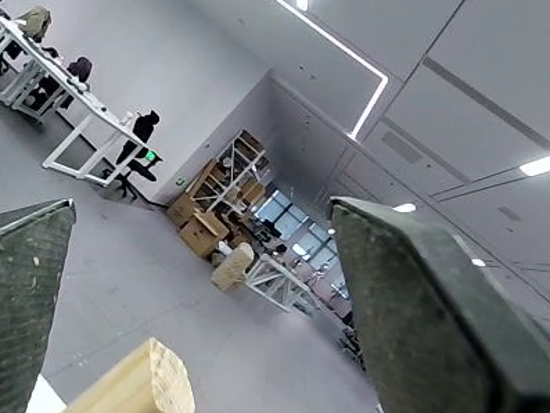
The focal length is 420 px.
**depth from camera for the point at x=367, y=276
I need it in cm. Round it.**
9 cm

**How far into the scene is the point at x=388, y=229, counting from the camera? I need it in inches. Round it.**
3 in

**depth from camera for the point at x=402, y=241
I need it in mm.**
73 mm

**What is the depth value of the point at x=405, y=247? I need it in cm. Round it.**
7 cm

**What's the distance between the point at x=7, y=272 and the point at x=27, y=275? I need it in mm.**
8 mm

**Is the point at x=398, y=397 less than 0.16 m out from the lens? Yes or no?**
yes

